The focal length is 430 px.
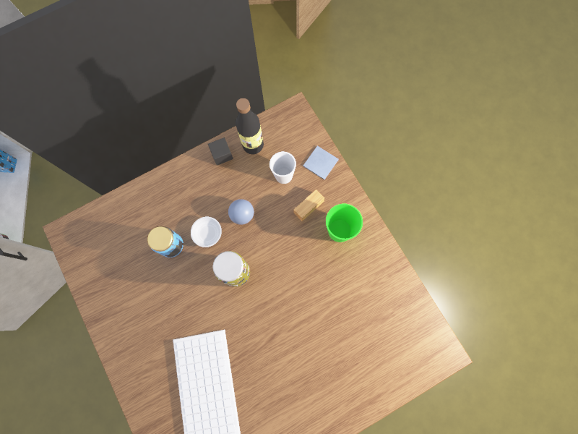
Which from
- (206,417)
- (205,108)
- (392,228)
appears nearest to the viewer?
(206,417)

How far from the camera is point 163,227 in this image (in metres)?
1.05

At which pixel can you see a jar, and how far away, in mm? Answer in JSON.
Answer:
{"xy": [165, 241], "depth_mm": 1039}

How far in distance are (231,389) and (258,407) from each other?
0.08m

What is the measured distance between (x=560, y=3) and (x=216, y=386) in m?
2.35

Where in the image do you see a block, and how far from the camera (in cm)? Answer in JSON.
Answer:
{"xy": [308, 205], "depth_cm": 112.1}

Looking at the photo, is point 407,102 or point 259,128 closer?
point 259,128

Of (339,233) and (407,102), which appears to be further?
(407,102)

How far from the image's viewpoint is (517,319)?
5.785 ft

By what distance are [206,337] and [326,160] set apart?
562 millimetres

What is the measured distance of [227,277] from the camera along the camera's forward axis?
3.215 feet

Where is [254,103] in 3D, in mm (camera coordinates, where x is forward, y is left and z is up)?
(1878, 150, 498)

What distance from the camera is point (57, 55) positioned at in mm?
1121

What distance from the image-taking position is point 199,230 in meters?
1.14

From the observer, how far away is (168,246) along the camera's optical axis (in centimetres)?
103.8

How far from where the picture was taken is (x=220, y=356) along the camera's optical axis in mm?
1056

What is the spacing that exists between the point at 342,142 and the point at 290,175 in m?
0.93

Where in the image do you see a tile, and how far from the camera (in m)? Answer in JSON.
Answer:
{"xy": [321, 163], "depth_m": 1.180}

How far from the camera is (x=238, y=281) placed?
102.4cm

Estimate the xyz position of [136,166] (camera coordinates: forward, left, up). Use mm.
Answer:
(1836, 651, 218)
